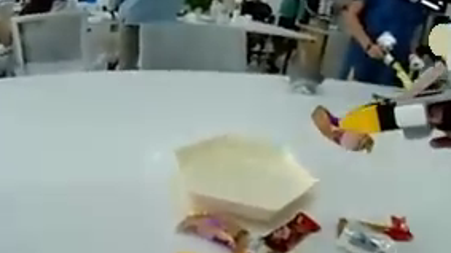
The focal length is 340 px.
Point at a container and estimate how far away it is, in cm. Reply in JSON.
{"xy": [241, 177], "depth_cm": 51.5}
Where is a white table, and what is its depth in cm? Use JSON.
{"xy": [45, 186], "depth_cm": 40.1}
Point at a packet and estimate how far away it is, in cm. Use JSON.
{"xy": [329, 124], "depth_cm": 36.6}
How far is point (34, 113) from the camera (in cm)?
59.5
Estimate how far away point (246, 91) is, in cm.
97.5
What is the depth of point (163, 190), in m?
0.46
